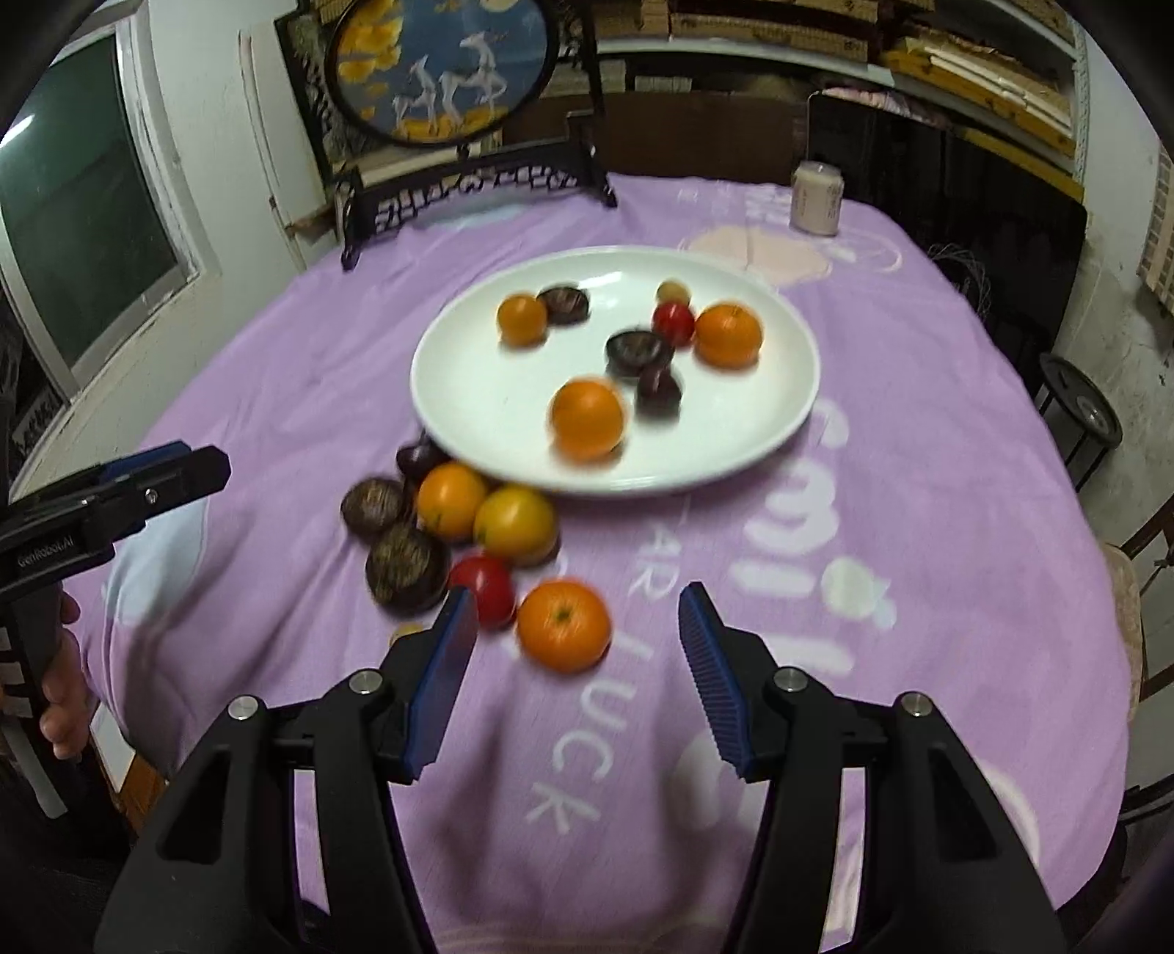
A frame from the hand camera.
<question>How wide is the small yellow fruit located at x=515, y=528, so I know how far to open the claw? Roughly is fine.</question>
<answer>4 cm</answer>
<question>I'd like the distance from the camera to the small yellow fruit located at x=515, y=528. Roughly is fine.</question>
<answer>19 cm</answer>
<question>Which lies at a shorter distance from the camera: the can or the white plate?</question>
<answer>the white plate</answer>
